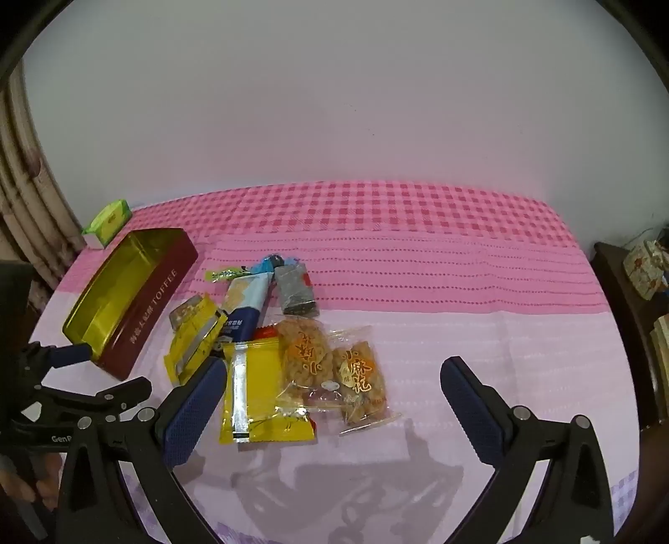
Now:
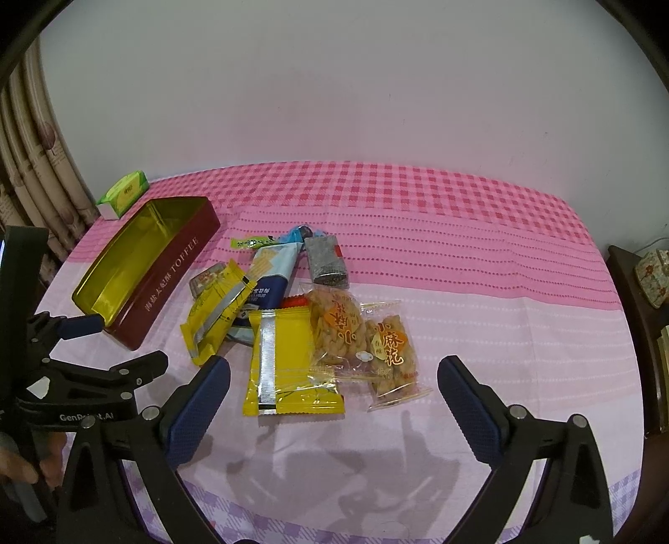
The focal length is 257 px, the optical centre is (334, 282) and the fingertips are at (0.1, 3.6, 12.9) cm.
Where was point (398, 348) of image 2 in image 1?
[366, 375]
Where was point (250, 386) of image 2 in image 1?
[224, 416]
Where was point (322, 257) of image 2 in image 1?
[291, 287]
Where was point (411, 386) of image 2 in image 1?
[381, 412]
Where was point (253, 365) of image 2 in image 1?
[226, 397]
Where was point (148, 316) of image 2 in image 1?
[133, 348]
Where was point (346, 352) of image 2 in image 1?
[313, 382]
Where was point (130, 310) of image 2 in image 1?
[117, 341]
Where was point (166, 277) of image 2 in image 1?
[148, 310]
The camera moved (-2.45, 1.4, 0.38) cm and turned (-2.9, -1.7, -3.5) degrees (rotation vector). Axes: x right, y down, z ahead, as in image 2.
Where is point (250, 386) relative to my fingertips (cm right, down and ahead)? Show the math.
Same point in image 1: (224, 416)
Lens distortion: too large to triangulate
Estimated depth ≈ 17.1 cm
Right of the camera ≈ -6.2 cm
Down from the camera ≈ 7.6 cm
Offset = (right, down, depth) - fingertips = (-6.2, 7.6, 17.1) - (0.1, 3.6, 12.9) = (-6.3, 4.0, 4.2) cm
Would closing now pinch that exact spot? no
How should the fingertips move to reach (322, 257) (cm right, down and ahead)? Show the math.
Same point in image 1: (291, 287)
Lens distortion: small
Corrected for the turn = (291, 287) rotated by (2.9, 1.7, 3.5) degrees = (299, 272)
Shift in x = 299 - 322 = -23 px
Pixels from centre = 299 - 334 = -35 px
Depth = (focal length * move right - pixels from centre * move ahead) / shift = (257 * (-2.45) - (-35) * 0.38) / (-23) = (-629.65 - (-13.3)) / (-23) = -616.35 / (-23) = 26.8 cm
Right of the camera = (x - centre x) * depth / focal length = (322 - 334) * 26.8 / 257 = -1.3 cm
Down from the camera = (y - centre y) * depth / focal length = (257 - 282) * 26.8 / 257 = -2.6 cm
Offset = (right, down, depth) - fingertips = (-1.3, -2.6, 26.8) - (0.1, 3.6, 12.9) = (-1.4, -6.2, 13.9) cm
Would closing now pinch that exact spot? no
